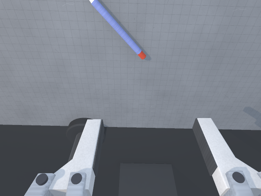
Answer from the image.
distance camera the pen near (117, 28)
Looks like 8.9 in.
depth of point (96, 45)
Close to 9.9 in.
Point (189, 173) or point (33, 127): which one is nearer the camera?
It looks like point (33, 127) is nearer.
